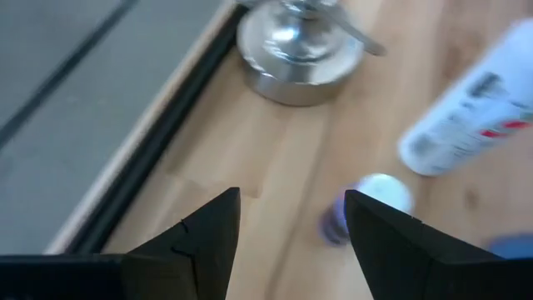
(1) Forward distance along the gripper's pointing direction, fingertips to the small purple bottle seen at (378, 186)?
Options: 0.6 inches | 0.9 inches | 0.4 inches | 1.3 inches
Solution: 1.3 inches
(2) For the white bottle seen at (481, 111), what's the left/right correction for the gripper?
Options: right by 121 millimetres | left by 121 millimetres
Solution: right by 121 millimetres
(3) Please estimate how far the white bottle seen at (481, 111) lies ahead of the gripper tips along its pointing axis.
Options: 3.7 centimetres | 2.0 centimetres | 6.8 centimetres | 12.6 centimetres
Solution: 6.8 centimetres
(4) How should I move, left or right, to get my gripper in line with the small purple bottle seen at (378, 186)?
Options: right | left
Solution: right
